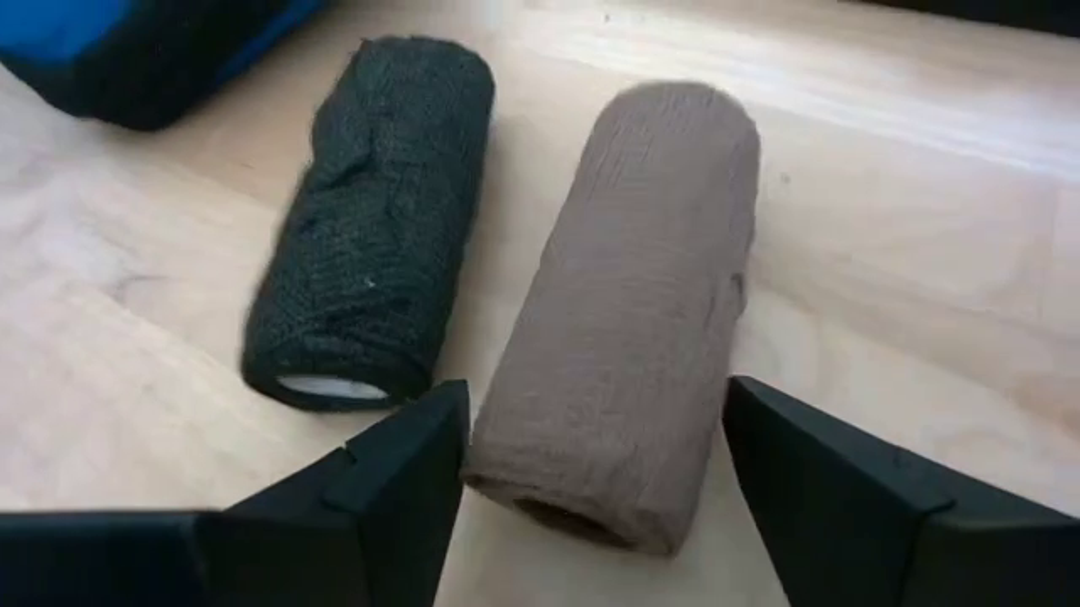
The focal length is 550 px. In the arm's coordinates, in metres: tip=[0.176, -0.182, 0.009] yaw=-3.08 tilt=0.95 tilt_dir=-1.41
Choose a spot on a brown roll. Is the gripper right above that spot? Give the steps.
Brown roll: pixel (625, 304)
Going straight down, the gripper lands at: (596, 398)
Offset right in the picture ≈ 0.006 m
Offset up in the picture ≈ 0.005 m
Picture right, in the arm's axes = (cos(yaw), sin(yaw)) = (cos(-3.08), sin(-3.08)) = (-0.998, -0.062)
Picture up, in the arm's axes = (-sin(yaw), cos(yaw)) = (0.062, -0.998)
Move = offset right × picture right + offset up × picture up = 0.006 × (-0.998, -0.062) + 0.005 × (0.062, -0.998) = (-0.006, -0.005) m
New position = tip + move = (0.176, -0.182) + (-0.006, -0.005) = (0.170, -0.187) m
Distance to move = √((-0.006)² + (-0.005)²) = 0.008 m
Lined up (within 0.02 m)? 0.008 < 0.02, so yes
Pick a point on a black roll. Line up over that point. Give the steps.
Black roll: pixel (375, 220)
Going straight down, the gripper lands at: (596, 398)
Offset right in the picture ≈ -0.045 m
Offset up in the picture ≈ 0.035 m
Picture right, in the arm's axes = (cos(yaw), sin(yaw)) = (cos(-3.08), sin(-3.08)) = (-0.998, -0.062)
Picture up, in the arm's axes = (-sin(yaw), cos(yaw)) = (0.062, -0.998)
Move = offset right × picture right + offset up × picture up = -0.045 × (-0.998, -0.062) + 0.035 × (0.062, -0.998) = (0.047, -0.032) m
New position = tip + move = (0.176, -0.182) + (0.047, -0.032) = (0.223, -0.214) m
Distance to move = √(0.047² + (-0.032)²) = 0.057 m
Already lined up (within 0.02 m)? 0.057 ≥ 0.02, so no
